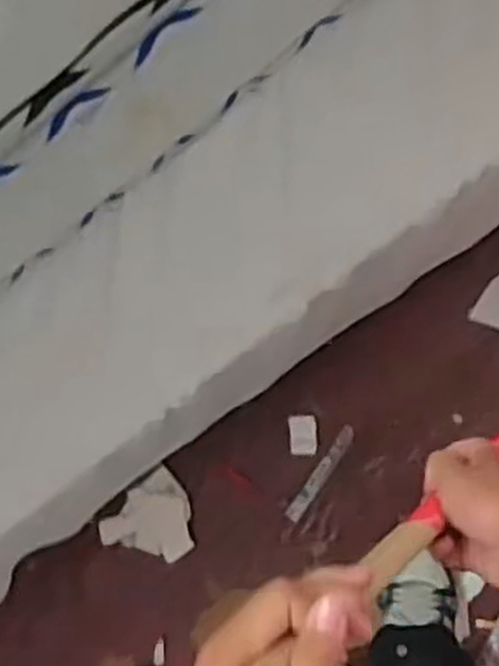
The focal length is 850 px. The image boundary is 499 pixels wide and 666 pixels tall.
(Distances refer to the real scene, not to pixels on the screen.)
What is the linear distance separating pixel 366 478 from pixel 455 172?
556mm

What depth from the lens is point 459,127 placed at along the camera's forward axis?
33.84 inches

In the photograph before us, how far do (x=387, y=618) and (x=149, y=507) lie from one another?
15.41 inches

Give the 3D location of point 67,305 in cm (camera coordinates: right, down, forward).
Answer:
(-19.1, -2.5, 94.4)

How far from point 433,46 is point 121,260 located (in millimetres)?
372

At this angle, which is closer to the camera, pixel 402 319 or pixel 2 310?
pixel 2 310

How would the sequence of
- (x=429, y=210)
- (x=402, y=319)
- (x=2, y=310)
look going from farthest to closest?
(x=402, y=319)
(x=2, y=310)
(x=429, y=210)

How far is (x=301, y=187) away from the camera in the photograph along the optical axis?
878mm

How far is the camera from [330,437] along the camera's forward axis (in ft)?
4.14

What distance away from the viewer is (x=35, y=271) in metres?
0.91

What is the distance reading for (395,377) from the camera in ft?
4.12

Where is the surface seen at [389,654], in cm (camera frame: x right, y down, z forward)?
(18.6, 42.7, 107.8)

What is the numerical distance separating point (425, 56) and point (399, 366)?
19.67 inches

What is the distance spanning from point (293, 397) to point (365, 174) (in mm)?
454

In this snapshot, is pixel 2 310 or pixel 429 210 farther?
pixel 2 310

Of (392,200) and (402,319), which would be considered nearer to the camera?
(392,200)

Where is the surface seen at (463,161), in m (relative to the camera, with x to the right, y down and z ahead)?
(0.208, -0.161, 0.847)

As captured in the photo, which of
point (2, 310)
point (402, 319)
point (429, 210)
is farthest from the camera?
point (402, 319)

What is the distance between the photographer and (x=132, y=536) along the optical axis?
4.205 ft

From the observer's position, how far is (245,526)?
4.093 ft

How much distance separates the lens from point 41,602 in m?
1.30

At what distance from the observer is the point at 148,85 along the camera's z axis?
2.781 ft

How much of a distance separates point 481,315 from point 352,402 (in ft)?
0.74
